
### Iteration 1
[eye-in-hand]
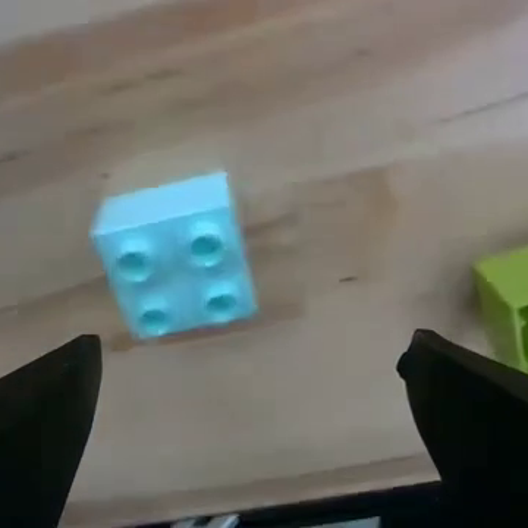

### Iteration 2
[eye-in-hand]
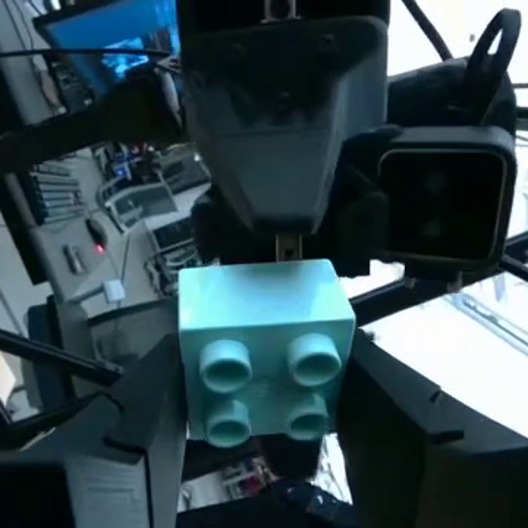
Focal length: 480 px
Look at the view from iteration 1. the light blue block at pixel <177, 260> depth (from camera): 11 cm
